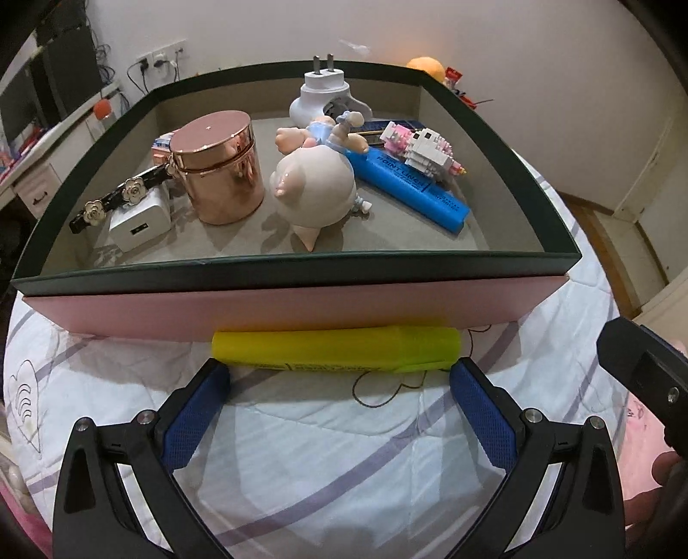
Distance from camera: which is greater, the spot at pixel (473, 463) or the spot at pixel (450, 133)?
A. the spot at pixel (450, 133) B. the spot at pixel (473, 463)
A.
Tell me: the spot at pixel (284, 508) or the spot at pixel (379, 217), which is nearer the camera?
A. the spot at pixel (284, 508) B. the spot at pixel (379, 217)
A.
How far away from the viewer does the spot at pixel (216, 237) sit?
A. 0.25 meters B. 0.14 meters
B.
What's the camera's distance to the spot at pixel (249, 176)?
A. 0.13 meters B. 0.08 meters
A.
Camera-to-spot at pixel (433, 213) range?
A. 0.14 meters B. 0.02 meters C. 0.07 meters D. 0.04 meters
A.
